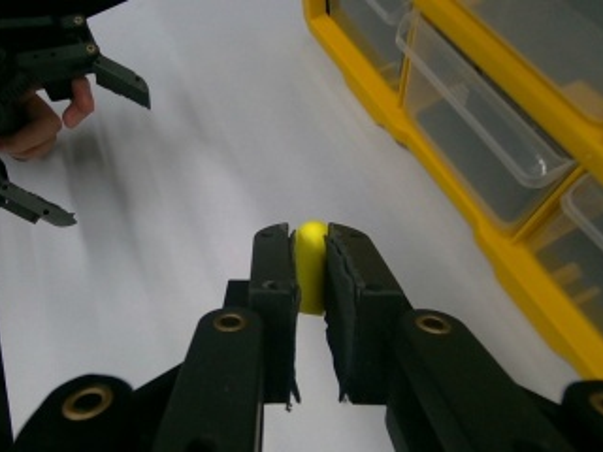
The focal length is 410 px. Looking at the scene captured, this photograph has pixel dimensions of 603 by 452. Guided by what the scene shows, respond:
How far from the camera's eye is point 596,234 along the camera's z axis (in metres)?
0.175

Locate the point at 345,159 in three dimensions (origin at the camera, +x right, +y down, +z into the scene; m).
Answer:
(0.033, -0.051, 0.316)

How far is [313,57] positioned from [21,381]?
34.2 cm

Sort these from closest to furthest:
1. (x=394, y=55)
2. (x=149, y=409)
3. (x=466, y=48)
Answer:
(x=149, y=409), (x=466, y=48), (x=394, y=55)

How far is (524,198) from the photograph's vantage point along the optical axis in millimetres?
219

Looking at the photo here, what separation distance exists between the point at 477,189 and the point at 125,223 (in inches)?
9.86

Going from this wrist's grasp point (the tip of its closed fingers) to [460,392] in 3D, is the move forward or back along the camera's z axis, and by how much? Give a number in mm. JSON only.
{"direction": "back", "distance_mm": 58}

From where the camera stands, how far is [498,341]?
0.252m

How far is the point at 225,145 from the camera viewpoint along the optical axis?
334mm

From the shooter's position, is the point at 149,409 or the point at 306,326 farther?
the point at 306,326

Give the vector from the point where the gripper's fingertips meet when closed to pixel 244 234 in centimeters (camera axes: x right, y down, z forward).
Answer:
(-4.2, 0.0, 18.5)

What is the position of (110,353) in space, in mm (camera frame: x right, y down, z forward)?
(-131, 87, 269)

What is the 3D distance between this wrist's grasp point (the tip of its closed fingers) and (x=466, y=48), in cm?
15.1

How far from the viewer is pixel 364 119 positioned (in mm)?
330

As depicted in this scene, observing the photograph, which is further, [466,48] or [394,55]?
[394,55]

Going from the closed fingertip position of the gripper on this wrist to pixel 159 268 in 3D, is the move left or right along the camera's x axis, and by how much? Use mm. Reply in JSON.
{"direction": "left", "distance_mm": 104}

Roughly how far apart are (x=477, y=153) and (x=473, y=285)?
8.5 centimetres

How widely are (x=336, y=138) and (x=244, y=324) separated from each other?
0.897 feet

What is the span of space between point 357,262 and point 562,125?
0.140 m

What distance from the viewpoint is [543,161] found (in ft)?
0.606

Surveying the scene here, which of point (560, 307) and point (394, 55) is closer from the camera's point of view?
point (560, 307)

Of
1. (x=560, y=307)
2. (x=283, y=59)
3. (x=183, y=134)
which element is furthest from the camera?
(x=283, y=59)

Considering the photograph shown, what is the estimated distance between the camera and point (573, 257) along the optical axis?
21.3 centimetres

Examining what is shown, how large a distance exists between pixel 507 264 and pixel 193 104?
0.274m

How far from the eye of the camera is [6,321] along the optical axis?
284 mm

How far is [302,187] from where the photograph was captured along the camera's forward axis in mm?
309

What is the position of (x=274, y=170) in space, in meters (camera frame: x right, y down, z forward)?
(-0.022, -0.043, 0.318)
